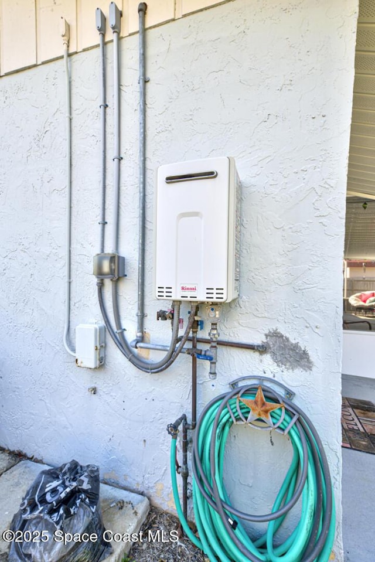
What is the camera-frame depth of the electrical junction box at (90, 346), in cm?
155.0
